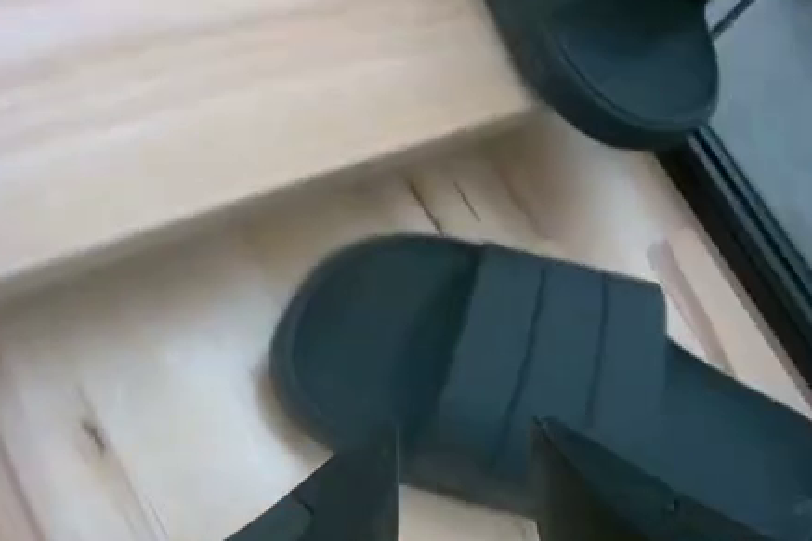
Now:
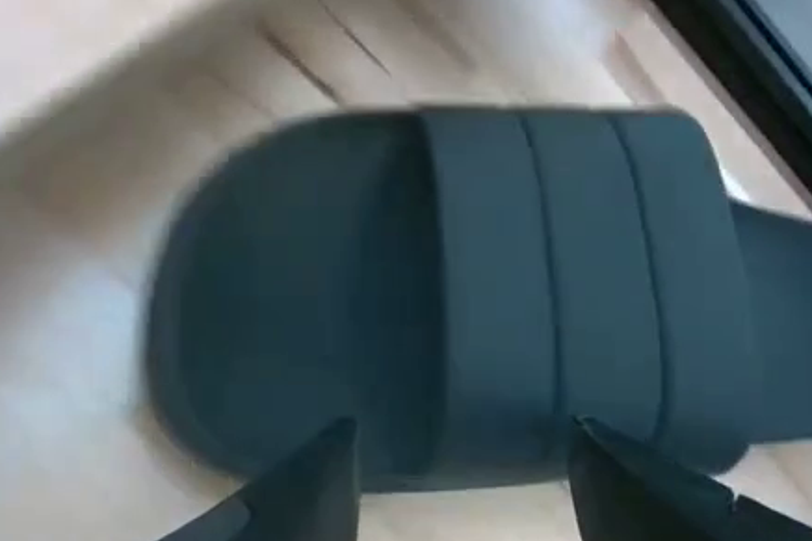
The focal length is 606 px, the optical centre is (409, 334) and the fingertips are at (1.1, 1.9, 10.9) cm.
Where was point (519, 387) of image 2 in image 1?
[482, 417]
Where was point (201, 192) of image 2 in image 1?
[334, 259]
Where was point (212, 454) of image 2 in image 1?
[299, 409]
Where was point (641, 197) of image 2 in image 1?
[605, 327]
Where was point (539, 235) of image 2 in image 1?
[527, 329]
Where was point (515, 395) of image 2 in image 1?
[479, 420]
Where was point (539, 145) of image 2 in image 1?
[548, 282]
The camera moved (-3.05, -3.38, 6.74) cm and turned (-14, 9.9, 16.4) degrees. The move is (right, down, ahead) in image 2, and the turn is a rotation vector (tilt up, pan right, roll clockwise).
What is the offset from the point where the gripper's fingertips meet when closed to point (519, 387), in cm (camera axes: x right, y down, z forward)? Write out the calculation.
In image 1: (482, 417)
Lens distortion: small
With the camera's turn undone = (482, 417) rotated by (14, -9.9, -16.4) degrees = (377, 261)
Shift in x = 377 - 519 = -142 px
Pixels from centre = 377 - 409 = -32 px
Depth = (focal length × move right - pixels from centre × move ahead) / shift = (606 × (-3.05) - (-32) × 6.74) / (-142) = (-1848.3 - (-215.68)) / (-142) = -1632.62 / (-142) = 11.5 cm
Right of the camera = (x - centre x) × depth / focal length = (519 - 409) × 11.5 / 606 = 2.1 cm
Down from the camera = (y - centre y) × depth / focal length = (387 - 334) × 11.5 / 606 = 1.0 cm
Offset = (right, down, depth) - fingertips = (2.1, 1.0, 11.5) - (1.1, 1.9, 10.9) = (1.0, -0.9, 0.6) cm
If I closed now, would that point be between the fingertips? maybe
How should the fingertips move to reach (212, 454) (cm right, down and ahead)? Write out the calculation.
In image 1: (299, 409)
Lens distortion: small
With the camera's turn undone = (299, 409) rotated by (14, -9.9, -16.4) degrees = (194, 307)
Shift in y = 307 - 454 = -147 px
Pixels from centre = 307 - 334 = -27 px
Depth = (focal length × move down - pixels from centre × move ahead) / shift = (606 × (-3.38) - (-27) × 6.74) / (-147) = (-2048.28 - (-181.98)) / (-147) = -1866.3 / (-147) = 12.7 cm
Right of the camera = (x - centre x) × depth / focal length = (212 - 409) × 12.7 / 606 = -4.1 cm
Down from the camera = (y - centre y) × depth / focal length = (454 - 334) × 12.7 / 606 = 2.5 cm
Offset = (right, down, depth) - fingertips = (-4.1, 2.5, 12.7) - (1.1, 1.9, 10.9) = (-5.2, 0.6, 1.8) cm
If I closed now, would that point be between the fingertips? no
